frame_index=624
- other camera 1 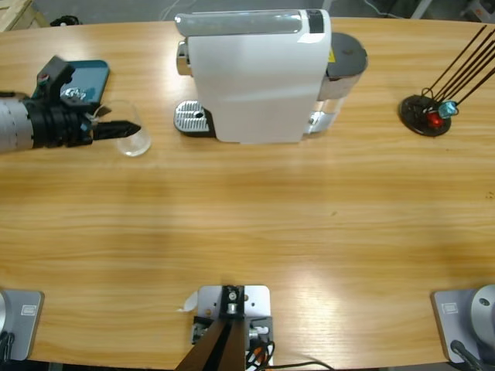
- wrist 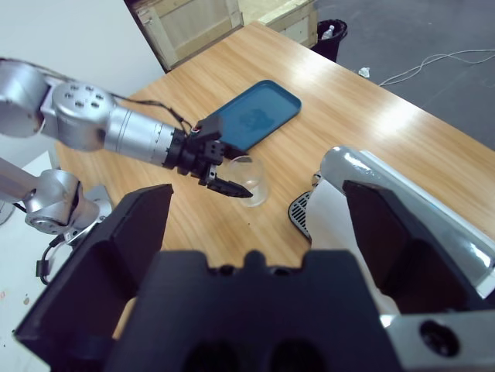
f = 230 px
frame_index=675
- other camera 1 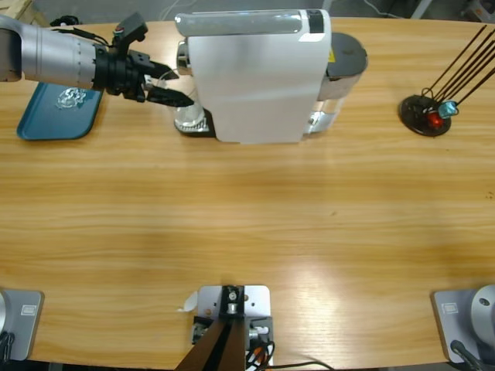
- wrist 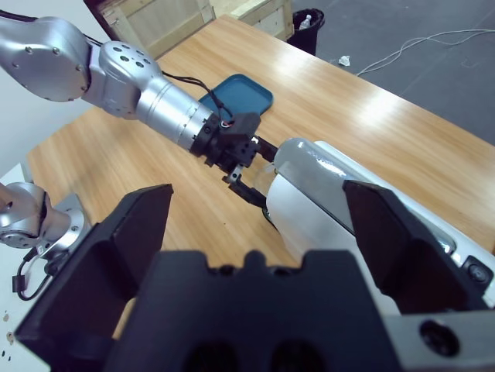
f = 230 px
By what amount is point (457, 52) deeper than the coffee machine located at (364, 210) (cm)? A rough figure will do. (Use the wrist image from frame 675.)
Just about 135 cm.
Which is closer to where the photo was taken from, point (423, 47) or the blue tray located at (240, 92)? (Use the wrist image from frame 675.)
It looks like the blue tray located at (240, 92) is nearer.
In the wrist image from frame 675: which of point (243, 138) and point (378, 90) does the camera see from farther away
The farther one is point (378, 90).
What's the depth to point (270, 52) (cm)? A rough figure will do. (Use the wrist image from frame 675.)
About 65 cm from the camera.
